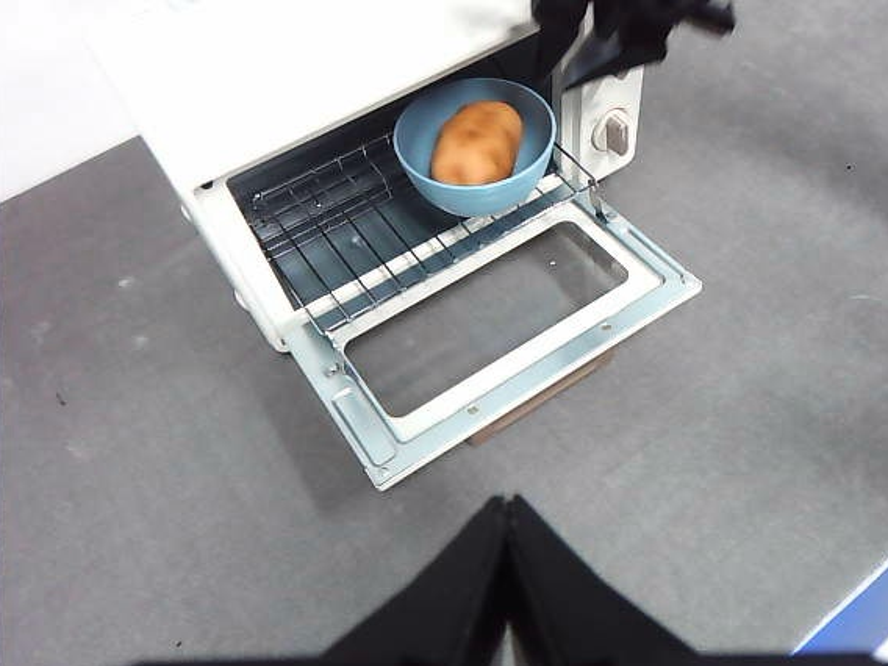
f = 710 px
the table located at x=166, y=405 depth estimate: 57.2 cm
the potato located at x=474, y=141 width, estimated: 6.4 cm
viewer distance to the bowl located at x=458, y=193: 50.9 cm
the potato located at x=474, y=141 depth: 52.0 cm
